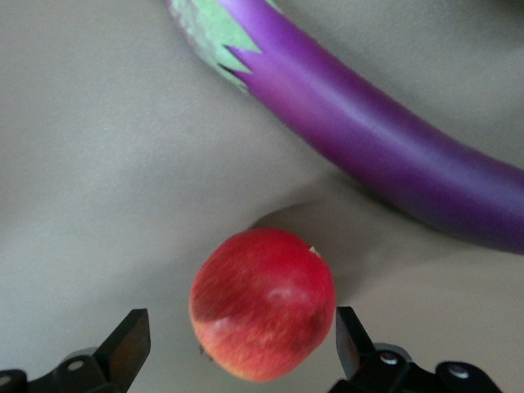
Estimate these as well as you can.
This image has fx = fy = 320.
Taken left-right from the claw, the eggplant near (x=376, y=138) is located 5.7 cm to the right.
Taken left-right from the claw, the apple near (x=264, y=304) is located 1.1 cm to the right.
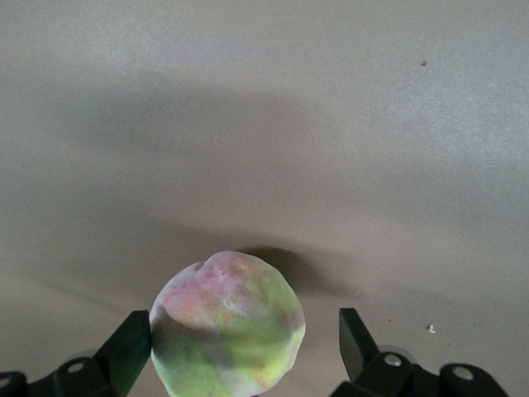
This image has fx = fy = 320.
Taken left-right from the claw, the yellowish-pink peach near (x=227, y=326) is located 0.6 cm to the left.
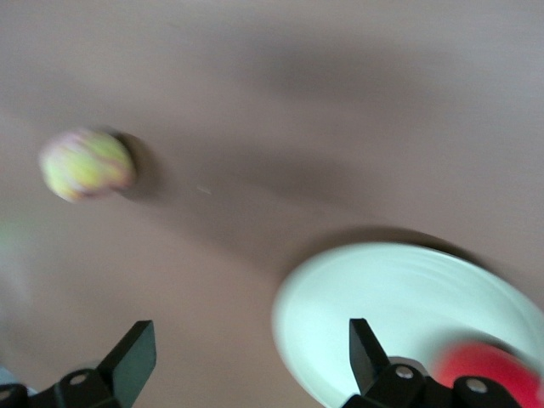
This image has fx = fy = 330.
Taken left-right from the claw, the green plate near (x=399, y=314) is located 12.4 cm to the right.
